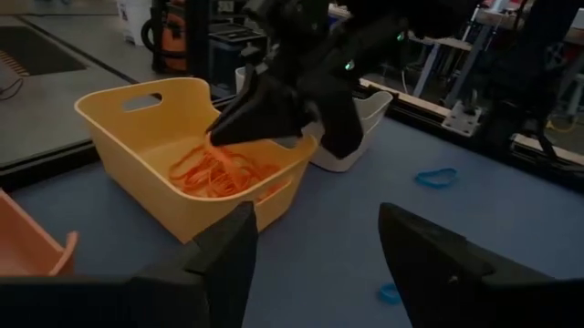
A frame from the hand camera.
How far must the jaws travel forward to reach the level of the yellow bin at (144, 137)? Something like 0.237m.
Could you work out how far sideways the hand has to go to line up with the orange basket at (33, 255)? That's 0.195m left.
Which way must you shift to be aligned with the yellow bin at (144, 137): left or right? Left, I think.
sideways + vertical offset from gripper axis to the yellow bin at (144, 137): The gripper should go 0.186m left and 0.029m down.
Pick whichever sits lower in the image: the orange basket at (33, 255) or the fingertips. The orange basket at (33, 255) is lower in the image.
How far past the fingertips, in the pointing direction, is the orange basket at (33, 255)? Looks like 0.076m.
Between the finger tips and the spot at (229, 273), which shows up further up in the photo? The finger tips are further up in the photo.
